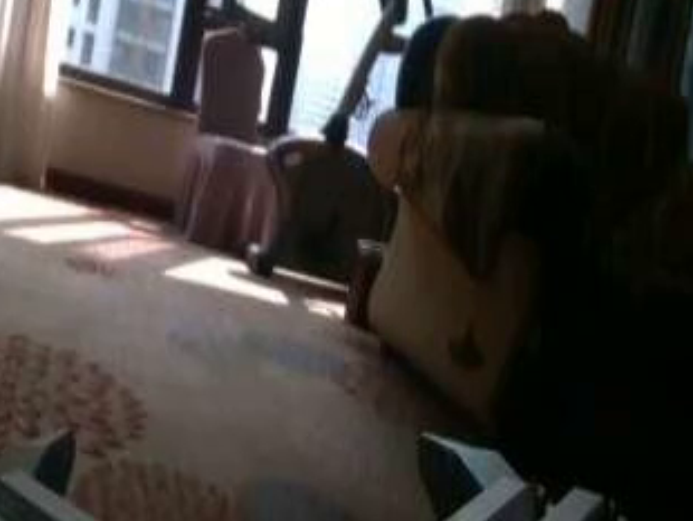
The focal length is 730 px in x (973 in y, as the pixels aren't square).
### Next: depth of the spot at (345, 16) minus depth of the spot at (376, 370). I need it in m. Tell me briefly.
2.04 metres, approximately.

### What is the depth value of the spot at (392, 372)? I need it in m. Tell me briefly.
Depth: 2.47 metres.

### Say the depth of the spot at (658, 242). I need it in m. Tell me briefly.
Roughly 2.48 metres.

### Which has the lower depth value, the spot at (403, 193) or the spot at (517, 224)? Tell me briefly.
The spot at (517, 224), it seems.

### how far away is the spot at (517, 224) from the spot at (658, 242)
I need it in m. Tell me briefly.
0.78 metres

### Along the viewing direction, how far away is the spot at (495, 222)? I need it in m. Tell me briefly.
1.88 metres or so.

